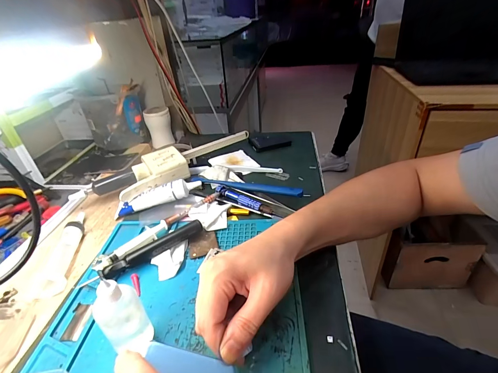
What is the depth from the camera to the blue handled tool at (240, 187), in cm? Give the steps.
Edge pixels: (190, 180), (303, 193)
Actual span across the line of sight ≈ 18.4 cm
Span in pixels = sqrt((303 - 190)^2 + (193 - 180)^2) = 114 px
Focal length ≈ 270 px
Depth = focal length * actual span / span in pixels = 270 * 18.4 / 114 = 43.6 cm
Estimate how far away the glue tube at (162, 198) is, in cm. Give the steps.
Edge pixels: (117, 209), (201, 183)
Actual span across the line of sight ≈ 13.8 cm
Span in pixels = sqrt((201 - 117)^2 + (209 - 183)^2) = 88 px
Depth = focal length * actual span / span in pixels = 270 * 13.8 / 88 = 42.3 cm
